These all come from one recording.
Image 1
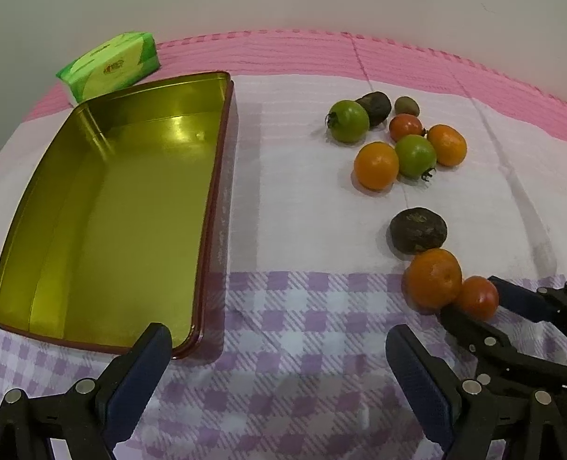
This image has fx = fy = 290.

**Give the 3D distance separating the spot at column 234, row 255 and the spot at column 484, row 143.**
11 inches

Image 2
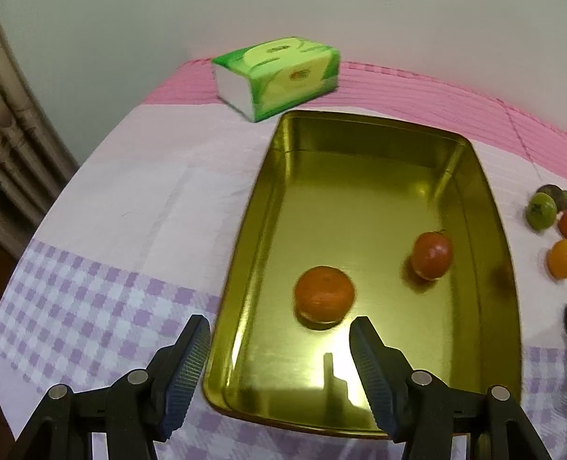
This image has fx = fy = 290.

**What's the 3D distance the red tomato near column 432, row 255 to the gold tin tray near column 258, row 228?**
5 inches

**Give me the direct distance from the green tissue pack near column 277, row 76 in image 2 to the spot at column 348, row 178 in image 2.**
6 inches

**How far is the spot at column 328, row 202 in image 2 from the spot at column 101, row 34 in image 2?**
25 inches

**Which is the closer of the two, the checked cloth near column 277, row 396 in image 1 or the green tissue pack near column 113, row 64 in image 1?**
the checked cloth

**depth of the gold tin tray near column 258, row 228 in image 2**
8 inches

